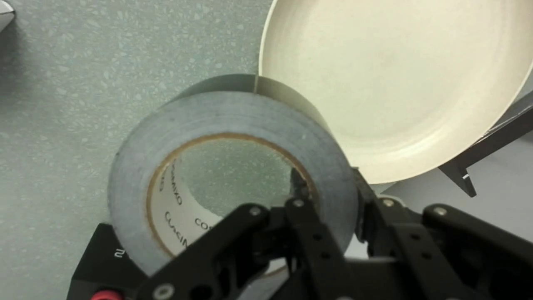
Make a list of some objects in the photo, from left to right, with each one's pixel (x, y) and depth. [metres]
cream plate: [404, 87]; 0.313 m
black metal bracket: [517, 121]; 0.465 m

